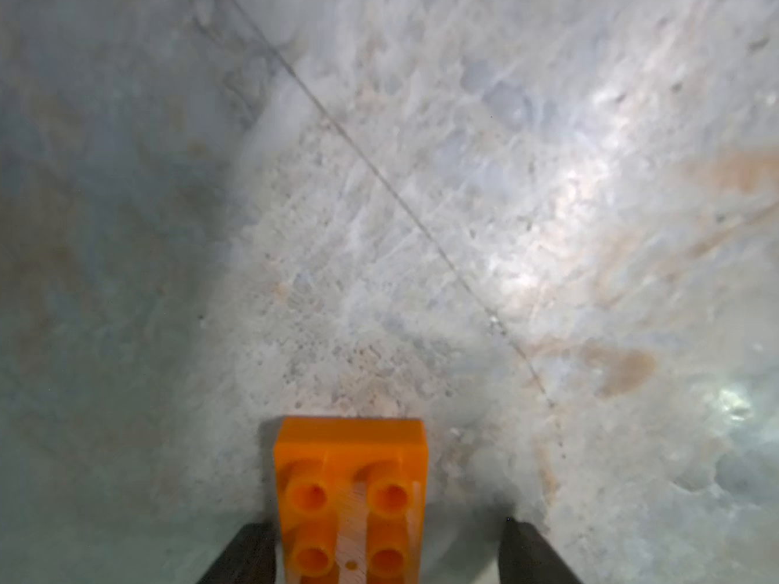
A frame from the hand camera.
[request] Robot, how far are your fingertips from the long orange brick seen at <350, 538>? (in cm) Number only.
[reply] 1.4
